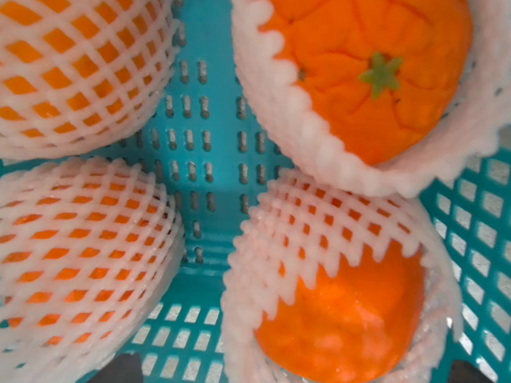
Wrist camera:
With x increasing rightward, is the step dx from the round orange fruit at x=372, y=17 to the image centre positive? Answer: no
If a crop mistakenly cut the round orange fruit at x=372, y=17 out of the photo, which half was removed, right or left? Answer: right
